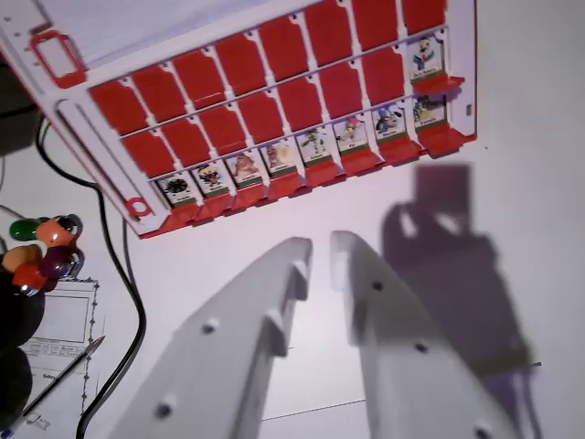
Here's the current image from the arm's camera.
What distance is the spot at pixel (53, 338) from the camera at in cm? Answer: about 30.1 cm
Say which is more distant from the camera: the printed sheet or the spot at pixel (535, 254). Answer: the printed sheet
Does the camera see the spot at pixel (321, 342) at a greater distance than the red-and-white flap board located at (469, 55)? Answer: yes
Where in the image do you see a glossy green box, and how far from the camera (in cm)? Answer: The camera can't see the glossy green box from here.
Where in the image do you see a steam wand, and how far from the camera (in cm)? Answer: I'd need a view that shows the steam wand, and this one doesn't.
